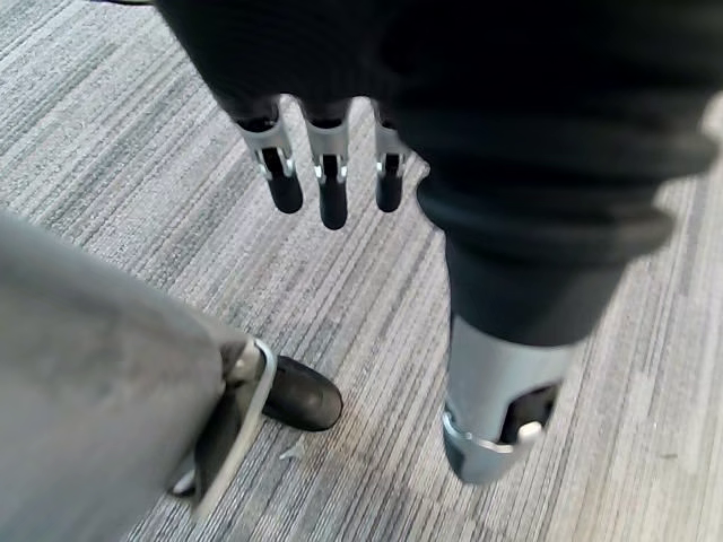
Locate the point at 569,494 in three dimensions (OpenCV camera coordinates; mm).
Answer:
(257, 276, 443)

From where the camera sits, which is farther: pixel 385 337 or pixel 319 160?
pixel 385 337

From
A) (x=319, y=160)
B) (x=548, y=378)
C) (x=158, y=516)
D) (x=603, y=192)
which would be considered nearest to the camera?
(x=603, y=192)

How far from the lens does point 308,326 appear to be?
42.0cm

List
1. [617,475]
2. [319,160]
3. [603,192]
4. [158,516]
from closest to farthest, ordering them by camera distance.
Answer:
[603,192] < [319,160] < [158,516] < [617,475]

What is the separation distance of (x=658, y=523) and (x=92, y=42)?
100.6cm

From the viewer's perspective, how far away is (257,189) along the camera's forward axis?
1.480 ft

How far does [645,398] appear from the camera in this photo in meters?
0.508

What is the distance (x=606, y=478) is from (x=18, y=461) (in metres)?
0.597

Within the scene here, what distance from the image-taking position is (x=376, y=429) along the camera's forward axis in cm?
40.8

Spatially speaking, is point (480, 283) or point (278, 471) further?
point (278, 471)

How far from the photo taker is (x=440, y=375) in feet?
1.454

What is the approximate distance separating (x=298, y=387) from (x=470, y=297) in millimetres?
342

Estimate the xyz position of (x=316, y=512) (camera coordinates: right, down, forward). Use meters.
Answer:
(-0.060, 0.253, 0.374)

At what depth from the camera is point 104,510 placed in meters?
0.101

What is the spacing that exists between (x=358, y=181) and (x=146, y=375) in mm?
431

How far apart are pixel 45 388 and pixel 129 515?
72 mm

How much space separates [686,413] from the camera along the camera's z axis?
519mm

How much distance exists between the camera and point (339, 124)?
130mm

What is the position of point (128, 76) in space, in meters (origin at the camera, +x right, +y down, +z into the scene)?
(-0.322, -0.271, 0.448)

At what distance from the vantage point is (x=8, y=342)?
69 millimetres

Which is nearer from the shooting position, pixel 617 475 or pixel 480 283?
pixel 480 283

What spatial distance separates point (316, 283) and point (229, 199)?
15.7 cm
